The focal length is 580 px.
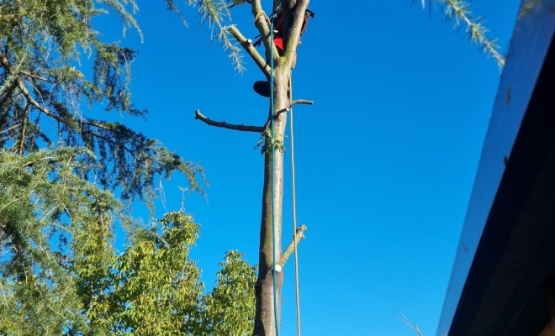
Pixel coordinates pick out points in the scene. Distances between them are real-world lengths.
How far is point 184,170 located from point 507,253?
4.39 meters

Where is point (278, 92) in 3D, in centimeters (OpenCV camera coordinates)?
(1, -48, 367)

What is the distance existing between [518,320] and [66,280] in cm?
260

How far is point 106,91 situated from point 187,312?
446 cm

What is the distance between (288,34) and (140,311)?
510 cm

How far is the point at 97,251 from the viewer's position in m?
3.88

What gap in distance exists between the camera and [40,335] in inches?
123

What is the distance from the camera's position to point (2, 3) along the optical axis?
13.1 feet

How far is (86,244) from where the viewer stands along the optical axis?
3.52 m

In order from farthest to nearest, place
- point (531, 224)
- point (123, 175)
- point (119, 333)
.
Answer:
point (119, 333), point (123, 175), point (531, 224)

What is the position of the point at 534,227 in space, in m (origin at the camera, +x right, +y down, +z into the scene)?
(0.51, 0.12, 1.14)

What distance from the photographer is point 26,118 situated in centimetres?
470

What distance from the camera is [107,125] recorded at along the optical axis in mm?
5160

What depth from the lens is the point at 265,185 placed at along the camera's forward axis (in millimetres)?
3424

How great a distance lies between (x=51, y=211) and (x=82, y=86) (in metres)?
1.65

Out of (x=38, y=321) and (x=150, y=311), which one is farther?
(x=150, y=311)

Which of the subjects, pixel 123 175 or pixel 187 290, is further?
pixel 187 290

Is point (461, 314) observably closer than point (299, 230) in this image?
Yes

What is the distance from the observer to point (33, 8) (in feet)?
12.6

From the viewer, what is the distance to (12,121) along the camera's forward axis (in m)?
4.66

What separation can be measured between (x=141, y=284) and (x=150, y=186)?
2.97m

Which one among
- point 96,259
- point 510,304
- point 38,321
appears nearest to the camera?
point 510,304

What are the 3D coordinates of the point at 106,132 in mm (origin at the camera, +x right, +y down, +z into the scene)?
(-1537, -321, 5215)
